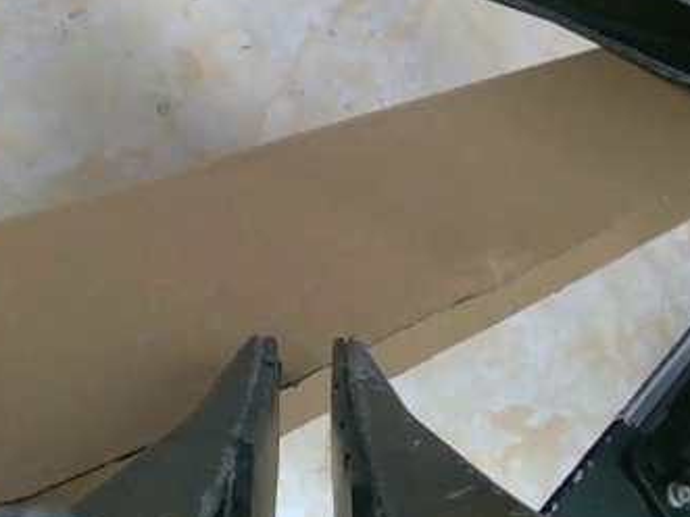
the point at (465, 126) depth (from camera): 23 cm
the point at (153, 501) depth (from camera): 8 cm
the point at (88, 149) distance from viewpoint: 38 cm
